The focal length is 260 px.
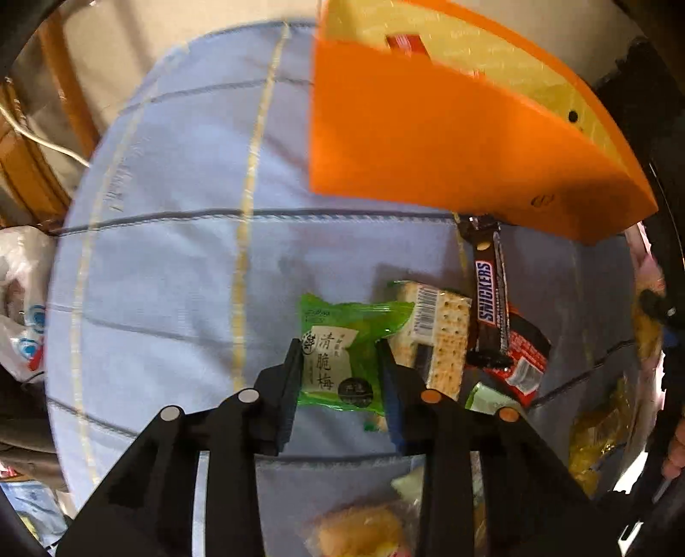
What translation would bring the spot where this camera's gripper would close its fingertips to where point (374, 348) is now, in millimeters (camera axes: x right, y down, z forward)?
(15, -7, -20)

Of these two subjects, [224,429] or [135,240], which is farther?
[135,240]

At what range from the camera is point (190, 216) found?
169 mm

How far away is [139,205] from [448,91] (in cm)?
23.1

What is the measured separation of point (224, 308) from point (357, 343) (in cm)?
9.4

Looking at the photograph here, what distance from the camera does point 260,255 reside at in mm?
169

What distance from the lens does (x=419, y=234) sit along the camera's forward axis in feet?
0.605

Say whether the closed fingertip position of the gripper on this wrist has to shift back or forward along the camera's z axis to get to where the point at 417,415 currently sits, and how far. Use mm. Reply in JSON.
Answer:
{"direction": "back", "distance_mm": 60}

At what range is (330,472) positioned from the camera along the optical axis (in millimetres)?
139

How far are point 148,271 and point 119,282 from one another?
0.104 ft

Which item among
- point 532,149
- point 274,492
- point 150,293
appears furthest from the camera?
point 150,293

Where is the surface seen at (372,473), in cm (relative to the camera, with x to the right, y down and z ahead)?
(2.2, 12.5, 14.1)

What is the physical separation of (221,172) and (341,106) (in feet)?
0.398

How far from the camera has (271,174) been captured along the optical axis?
18.4 cm

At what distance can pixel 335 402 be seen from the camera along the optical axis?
9.9 centimetres

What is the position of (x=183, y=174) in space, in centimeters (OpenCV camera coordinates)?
(-12.9, -9.0, 17.7)

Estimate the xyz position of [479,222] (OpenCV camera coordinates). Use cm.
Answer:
(10.7, -4.7, 17.8)

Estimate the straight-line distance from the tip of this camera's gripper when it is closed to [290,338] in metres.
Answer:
0.041

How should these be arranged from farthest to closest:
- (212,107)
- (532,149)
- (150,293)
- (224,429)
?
(212,107) → (150,293) → (532,149) → (224,429)

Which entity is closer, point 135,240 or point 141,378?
point 141,378

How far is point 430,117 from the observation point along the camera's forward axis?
10.6 centimetres

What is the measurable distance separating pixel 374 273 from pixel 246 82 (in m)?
0.247

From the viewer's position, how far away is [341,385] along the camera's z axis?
0.325 ft

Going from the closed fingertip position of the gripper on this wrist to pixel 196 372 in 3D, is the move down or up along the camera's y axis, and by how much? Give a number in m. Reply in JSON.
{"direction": "down", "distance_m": 0.023}

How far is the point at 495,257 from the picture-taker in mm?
161

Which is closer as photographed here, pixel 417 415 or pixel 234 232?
pixel 417 415

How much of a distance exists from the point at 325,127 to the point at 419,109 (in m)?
0.048
